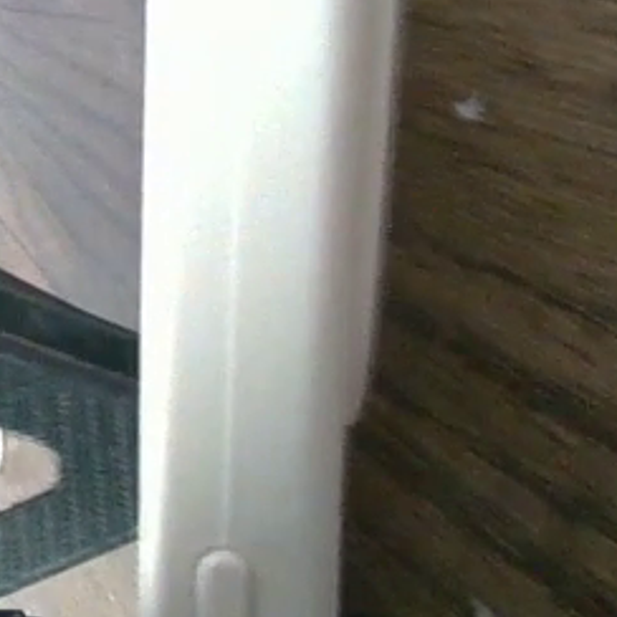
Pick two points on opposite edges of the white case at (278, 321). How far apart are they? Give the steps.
Actual size ~ 1.5 cm
Edge pixels: (143, 317), (373, 325)
Size in the image = sqrt((373 - 143)**2 + (325 - 317)**2) = 230 px
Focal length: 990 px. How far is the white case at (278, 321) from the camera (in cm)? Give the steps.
Depth = focal length * actual size / size in the image = 990 * 1.5 / 230 = 6.5 cm
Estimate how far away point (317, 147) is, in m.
0.06
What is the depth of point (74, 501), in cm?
12.0
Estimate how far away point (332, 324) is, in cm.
6.2
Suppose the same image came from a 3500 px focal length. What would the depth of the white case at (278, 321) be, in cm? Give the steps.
Depth = focal length * actual size / size in the image = 3500 * 1.5 / 230 = 22.8 cm
